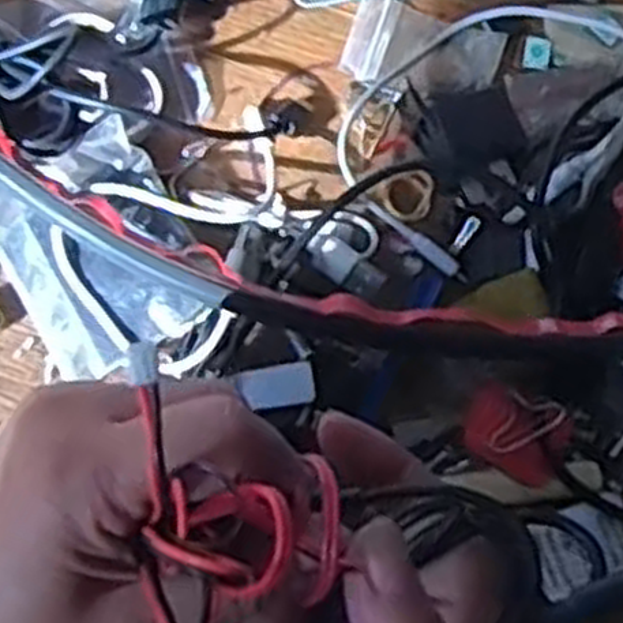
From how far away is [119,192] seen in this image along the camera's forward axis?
0.365 metres

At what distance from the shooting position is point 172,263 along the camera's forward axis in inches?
14.10

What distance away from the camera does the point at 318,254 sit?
38.3 centimetres

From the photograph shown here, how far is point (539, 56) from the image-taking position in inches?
16.76

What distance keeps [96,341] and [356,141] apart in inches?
4.82

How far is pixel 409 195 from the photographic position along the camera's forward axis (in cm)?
40.5

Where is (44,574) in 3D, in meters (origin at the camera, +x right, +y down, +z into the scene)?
(-0.060, 0.058, 0.238)

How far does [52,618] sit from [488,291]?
20.0cm

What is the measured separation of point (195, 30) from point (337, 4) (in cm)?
5.8

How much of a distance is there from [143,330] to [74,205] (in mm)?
51

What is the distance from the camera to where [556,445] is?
37.9 cm

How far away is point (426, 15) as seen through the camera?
42.9 centimetres

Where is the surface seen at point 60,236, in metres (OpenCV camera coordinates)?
(-0.088, -0.026, 0.369)

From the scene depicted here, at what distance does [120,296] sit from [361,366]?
3.45 inches

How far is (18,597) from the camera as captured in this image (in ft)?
0.788

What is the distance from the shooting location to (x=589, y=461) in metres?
0.384

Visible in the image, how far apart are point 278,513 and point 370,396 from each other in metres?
0.153

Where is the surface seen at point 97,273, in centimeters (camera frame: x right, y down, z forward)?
(-7.6, -1.4, 37.4)
